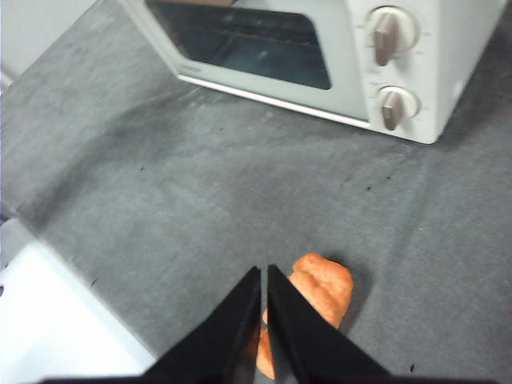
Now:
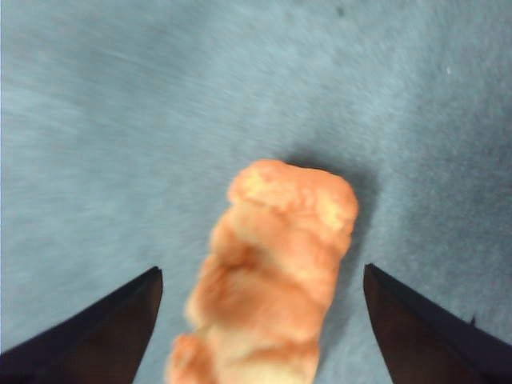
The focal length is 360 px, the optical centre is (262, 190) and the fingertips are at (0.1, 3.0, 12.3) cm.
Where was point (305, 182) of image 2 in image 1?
[328, 266]
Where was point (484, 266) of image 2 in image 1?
[423, 337]
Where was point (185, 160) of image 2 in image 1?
[275, 248]
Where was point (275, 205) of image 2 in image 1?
[312, 274]
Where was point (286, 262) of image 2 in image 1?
[311, 299]
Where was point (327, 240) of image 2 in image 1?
[332, 295]
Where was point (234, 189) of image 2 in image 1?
[296, 265]
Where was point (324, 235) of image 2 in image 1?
[331, 292]
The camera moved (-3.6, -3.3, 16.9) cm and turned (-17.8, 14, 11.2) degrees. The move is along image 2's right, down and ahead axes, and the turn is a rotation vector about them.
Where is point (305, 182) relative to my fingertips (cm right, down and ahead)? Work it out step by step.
Match in image 1: (328, 266)
Lens distortion: small
With the camera's turn undone = (328, 266) rotated by (17.8, -14, -11.2) degrees = (241, 147)
Shift in x = 241 - 305 = -64 px
Pixels from centre = 241 - 262 = -21 px
Depth = (focal length * move right - pixels from centre * move ahead) / shift = (360 * (-3.6) - (-21) * 16.9) / (-64) = (-1296 - (-354.9)) / (-64) = -941.1 / (-64) = 14.7 cm
Right of the camera = (x - centre x) * depth / focal length = (305 - 262) * 14.7 / 360 = 1.8 cm
Down from the camera = (y - centre y) * depth / focal length = (182 - 190) * 14.7 / 360 = -0.3 cm
Offset = (right, down, depth) - fingertips = (1.8, -0.3, 14.7) - (0.1, 3.0, 12.3) = (1.7, -3.3, 2.4) cm
If I closed now, would that point be between the fingertips? no
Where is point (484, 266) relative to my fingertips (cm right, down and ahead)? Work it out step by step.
Match in image 1: (423, 337)
Lens distortion: small
With the camera's turn undone = (423, 337) rotated by (17.8, -14, -11.2) degrees = (331, 191)
Shift in x = 331 - 484 = -153 px
Pixels from centre = 331 - 262 = 69 px
Depth = (focal length * move right - pixels from centre * move ahead) / shift = (360 * (-3.6) - 69 * 16.9) / (-153) = (-1296 - 1166.1) / (-153) = -2462.1 / (-153) = 16.1 cm
Right of the camera = (x - centre x) * depth / focal length = (484 - 262) * 16.1 / 360 = 9.9 cm
Down from the camera = (y - centre y) * depth / focal length = (266 - 190) * 16.1 / 360 = 3.4 cm
Offset = (right, down, depth) - fingertips = (9.9, 3.4, 16.1) - (0.1, 3.0, 12.3) = (9.8, 0.4, 3.8) cm
If I closed now, would that point be between the fingertips? no
